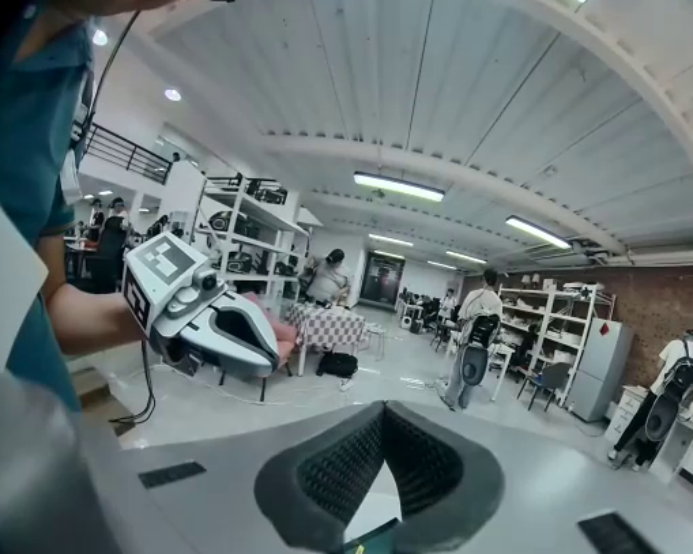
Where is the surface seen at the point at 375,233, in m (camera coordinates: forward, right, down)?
(6.140, 0.838, -1.324)

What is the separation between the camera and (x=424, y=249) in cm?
580.2

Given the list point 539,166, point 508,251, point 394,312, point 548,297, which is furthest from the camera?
point 394,312

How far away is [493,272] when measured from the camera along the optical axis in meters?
2.299

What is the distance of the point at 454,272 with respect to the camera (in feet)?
19.006

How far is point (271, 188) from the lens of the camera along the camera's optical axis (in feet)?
28.055

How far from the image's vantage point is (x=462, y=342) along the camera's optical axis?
89.37 inches

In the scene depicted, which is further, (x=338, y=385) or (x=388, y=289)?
(x=388, y=289)

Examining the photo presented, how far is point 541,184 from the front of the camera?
197.1cm

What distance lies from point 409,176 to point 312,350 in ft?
11.284

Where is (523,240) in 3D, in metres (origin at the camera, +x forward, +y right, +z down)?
(3.900, 4.255, -1.023)

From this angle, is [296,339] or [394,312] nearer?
[296,339]

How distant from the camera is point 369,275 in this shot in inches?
257.53

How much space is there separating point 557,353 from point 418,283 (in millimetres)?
4186

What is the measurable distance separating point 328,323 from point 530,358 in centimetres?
465.9

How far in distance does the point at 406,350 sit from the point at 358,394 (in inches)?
94.97

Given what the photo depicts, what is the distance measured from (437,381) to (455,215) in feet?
11.640

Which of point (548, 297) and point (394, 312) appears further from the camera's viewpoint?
point (394, 312)

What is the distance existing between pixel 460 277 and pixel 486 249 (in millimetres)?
1147

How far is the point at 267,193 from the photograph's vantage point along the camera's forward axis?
28.027ft

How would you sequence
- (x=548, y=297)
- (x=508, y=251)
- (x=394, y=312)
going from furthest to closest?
(x=394, y=312) > (x=508, y=251) > (x=548, y=297)

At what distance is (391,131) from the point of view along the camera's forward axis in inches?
90.51

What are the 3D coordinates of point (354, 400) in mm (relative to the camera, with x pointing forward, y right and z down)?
(2260, 58, 1508)
